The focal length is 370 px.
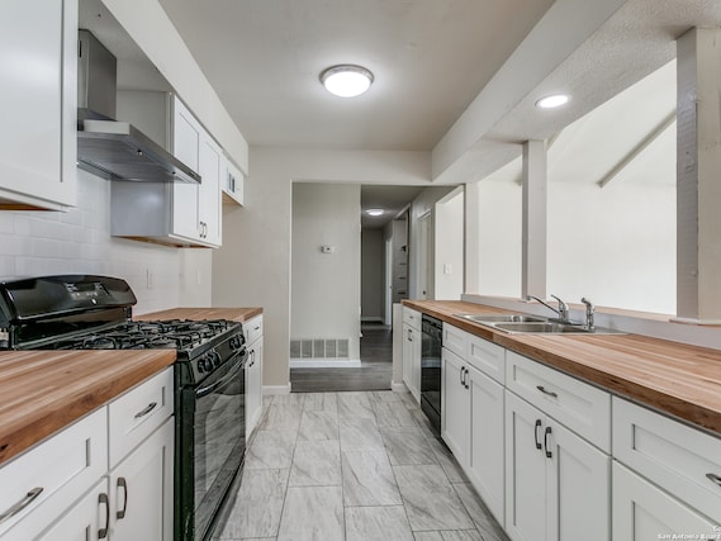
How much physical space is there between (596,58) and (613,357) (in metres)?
1.29

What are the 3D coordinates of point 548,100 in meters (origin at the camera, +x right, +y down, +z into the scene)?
(1.02, -0.92, 2.00)

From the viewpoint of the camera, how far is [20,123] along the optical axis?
3.19 feet

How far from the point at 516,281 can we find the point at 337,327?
241 cm

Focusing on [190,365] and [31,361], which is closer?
[31,361]

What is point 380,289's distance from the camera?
8.78m

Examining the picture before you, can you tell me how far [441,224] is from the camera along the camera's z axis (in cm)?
477

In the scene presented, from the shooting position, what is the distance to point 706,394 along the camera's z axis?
0.77m

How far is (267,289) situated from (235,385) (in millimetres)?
1830

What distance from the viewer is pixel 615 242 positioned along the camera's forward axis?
15.9 ft

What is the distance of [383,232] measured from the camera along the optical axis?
9.02 meters

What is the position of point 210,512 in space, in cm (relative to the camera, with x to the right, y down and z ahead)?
(-60, 96, 147)

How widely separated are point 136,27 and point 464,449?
253 centimetres

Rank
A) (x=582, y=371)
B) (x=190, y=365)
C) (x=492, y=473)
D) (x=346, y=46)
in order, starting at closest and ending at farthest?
(x=582, y=371) → (x=190, y=365) → (x=492, y=473) → (x=346, y=46)

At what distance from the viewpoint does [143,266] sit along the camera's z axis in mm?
2297

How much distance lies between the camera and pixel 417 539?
1626mm

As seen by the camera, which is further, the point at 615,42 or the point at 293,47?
the point at 293,47

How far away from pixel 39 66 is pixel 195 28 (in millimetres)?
1085

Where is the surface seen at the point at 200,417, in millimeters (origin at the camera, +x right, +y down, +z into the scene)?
(-588, 542, 1359)

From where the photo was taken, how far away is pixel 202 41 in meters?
2.00

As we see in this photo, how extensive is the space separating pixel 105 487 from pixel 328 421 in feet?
7.01

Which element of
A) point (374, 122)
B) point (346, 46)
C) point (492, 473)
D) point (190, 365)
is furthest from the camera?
point (374, 122)
